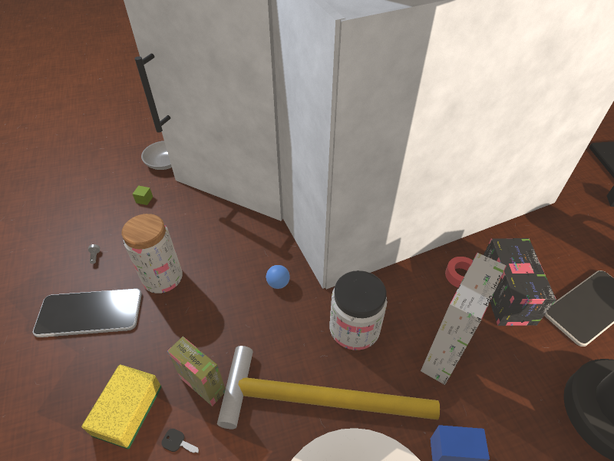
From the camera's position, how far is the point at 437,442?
1.877 feet

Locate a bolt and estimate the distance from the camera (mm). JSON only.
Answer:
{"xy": [94, 252], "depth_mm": 803}

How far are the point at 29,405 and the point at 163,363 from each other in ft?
0.609

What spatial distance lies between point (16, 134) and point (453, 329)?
1.047 metres

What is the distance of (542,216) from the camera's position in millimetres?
881

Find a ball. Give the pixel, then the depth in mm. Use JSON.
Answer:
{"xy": [278, 276], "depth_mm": 740}

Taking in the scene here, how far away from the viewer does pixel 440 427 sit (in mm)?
567

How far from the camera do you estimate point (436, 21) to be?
477mm

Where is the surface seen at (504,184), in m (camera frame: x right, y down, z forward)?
(0.337, -0.079, 0.772)

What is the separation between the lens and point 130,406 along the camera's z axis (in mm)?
598

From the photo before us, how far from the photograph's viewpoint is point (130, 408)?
0.596 metres

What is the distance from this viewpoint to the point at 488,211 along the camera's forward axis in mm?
816

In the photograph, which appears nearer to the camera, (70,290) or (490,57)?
(490,57)

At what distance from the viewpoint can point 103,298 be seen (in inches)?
29.33

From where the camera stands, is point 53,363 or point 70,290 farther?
point 70,290

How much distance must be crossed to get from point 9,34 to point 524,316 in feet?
5.254

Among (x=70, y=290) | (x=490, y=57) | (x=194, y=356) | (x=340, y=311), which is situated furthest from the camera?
(x=70, y=290)

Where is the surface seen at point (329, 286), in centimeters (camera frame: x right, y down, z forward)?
(3.8, 9.6, 76.7)

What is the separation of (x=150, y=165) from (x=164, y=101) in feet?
0.634
